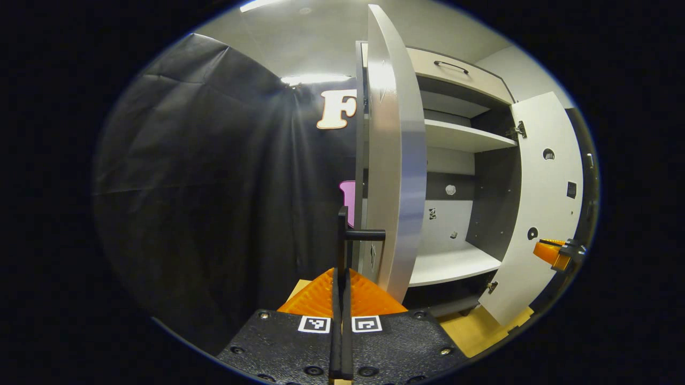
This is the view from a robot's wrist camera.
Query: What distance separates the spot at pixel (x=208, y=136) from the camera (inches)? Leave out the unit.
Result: 15
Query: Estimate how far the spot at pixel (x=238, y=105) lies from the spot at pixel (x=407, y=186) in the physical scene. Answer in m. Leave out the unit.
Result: 0.70
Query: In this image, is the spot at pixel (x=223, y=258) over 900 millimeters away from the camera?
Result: No.
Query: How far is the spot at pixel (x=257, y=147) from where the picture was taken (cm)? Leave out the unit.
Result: 67
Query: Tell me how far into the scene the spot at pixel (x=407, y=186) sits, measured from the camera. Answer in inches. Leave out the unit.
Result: 4
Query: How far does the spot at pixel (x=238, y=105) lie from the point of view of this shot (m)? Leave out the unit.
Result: 0.48
